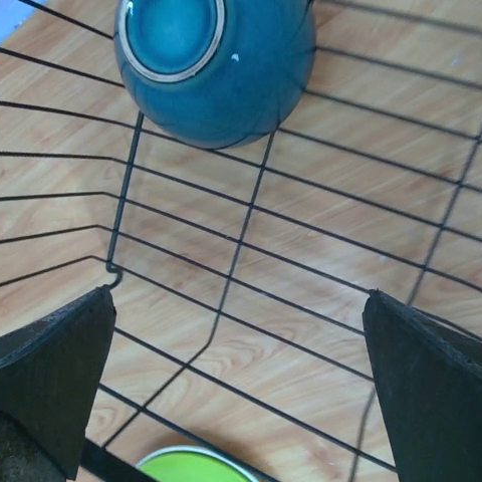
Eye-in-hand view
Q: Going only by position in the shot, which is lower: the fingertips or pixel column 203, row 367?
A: Pixel column 203, row 367
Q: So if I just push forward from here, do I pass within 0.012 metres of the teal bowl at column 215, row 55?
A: No
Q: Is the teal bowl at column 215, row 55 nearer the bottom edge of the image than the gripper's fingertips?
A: No
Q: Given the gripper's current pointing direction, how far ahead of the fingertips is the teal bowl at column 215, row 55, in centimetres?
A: 12.7 centimetres
